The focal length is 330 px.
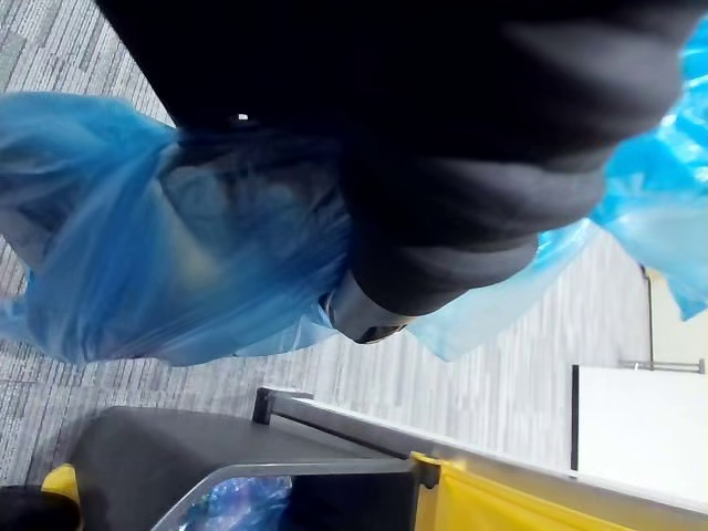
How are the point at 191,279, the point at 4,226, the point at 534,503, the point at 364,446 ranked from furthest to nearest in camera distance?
the point at 364,446
the point at 534,503
the point at 4,226
the point at 191,279

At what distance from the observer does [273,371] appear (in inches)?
27.95

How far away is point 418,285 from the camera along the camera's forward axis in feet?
0.26

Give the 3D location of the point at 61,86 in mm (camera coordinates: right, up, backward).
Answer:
(-442, 277, -486)

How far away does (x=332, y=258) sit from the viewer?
4.32 inches

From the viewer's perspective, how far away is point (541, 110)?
1.80 inches

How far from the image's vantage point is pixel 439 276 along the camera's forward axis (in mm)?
75

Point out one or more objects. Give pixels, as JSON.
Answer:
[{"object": "blue bag", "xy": [166, 277]}]

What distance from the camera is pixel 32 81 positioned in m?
0.46

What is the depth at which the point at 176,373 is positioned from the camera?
57.6cm

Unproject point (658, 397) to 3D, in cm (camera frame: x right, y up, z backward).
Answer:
(173.3, -71.3, -194.5)

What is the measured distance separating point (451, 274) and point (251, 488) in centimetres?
53.4

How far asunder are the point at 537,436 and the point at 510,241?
1.86 meters

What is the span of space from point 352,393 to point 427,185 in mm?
850

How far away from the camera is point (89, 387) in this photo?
1.623 ft

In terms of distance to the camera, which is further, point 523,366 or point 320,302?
point 523,366

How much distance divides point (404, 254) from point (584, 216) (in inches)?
1.42

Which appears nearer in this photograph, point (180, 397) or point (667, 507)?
point (667, 507)
